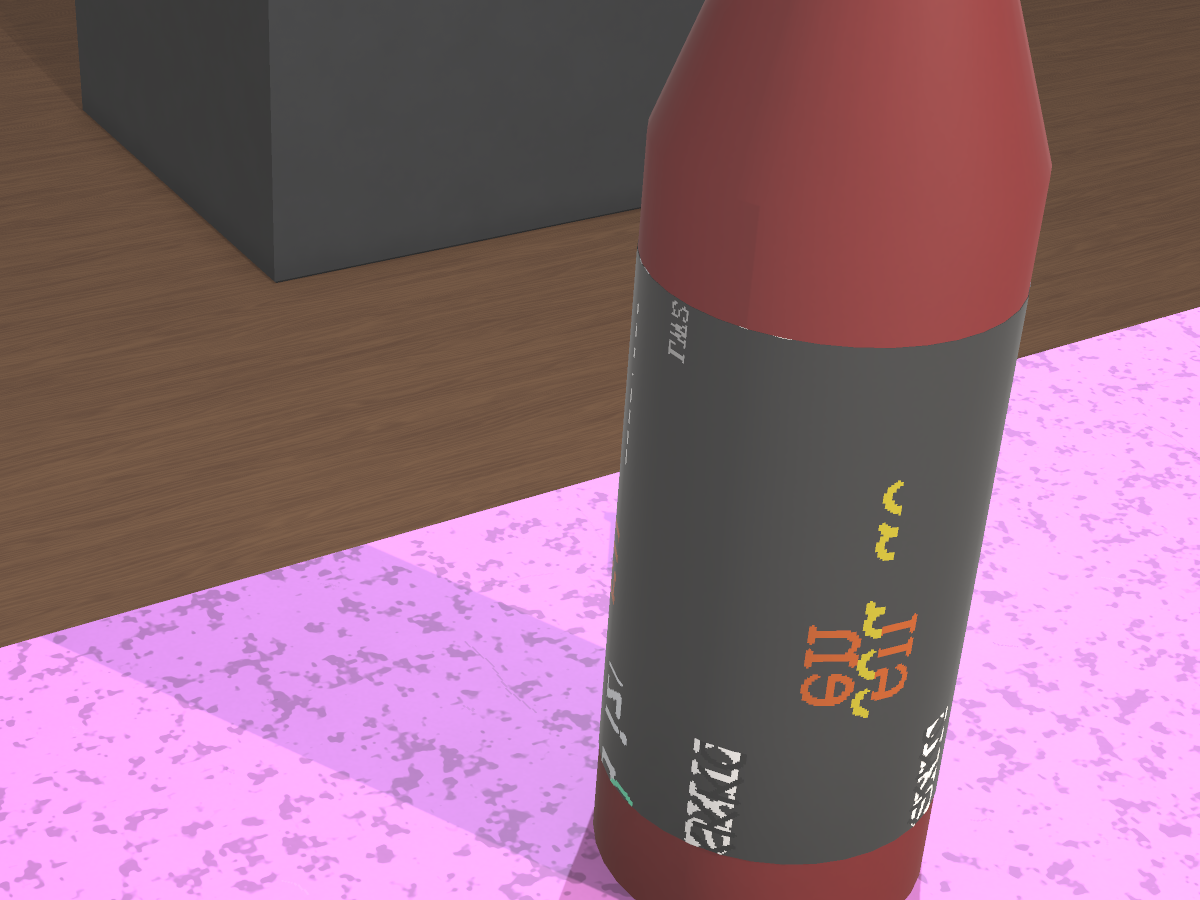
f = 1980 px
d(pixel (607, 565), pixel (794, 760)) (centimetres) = 10.0
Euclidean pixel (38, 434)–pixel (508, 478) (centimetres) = 44.8
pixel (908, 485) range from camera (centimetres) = 23.4
